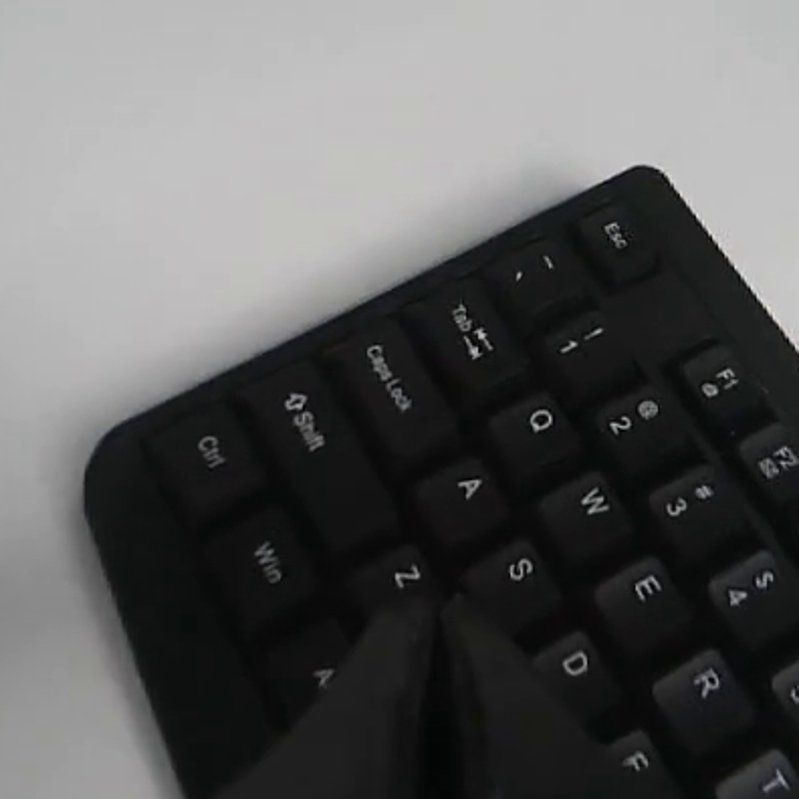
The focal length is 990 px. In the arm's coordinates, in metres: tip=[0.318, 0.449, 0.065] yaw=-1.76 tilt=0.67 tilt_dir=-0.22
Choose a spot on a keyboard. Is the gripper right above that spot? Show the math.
Keyboard: at (569, 432)
Where the gripper would land: (412, 740)
Error right in the picture ≈ 0.030 m
Error up in the picture ≈ 0.058 m
Picture right, in the arm's axes = (cos(yaw), sin(yaw)) = (cos(-1.76), sin(-1.76)) = (-0.188, -0.982)
Picture up, in the arm's axes = (-sin(yaw), cos(yaw)) = (0.982, -0.188)
Move = error right * picture right + error up * picture up = 0.030 * (-0.188, -0.982) + 0.058 * (0.982, -0.188) = (0.051, -0.040) m
Target = tip + move = (0.318, 0.449) + (0.051, -0.040) = (0.369, 0.409) m
Length of the move = sqrt(0.051^2 + (-0.040)^2) = 0.065 m
Lined up (within 0.02 m)? 0.065 >= 0.02, so no
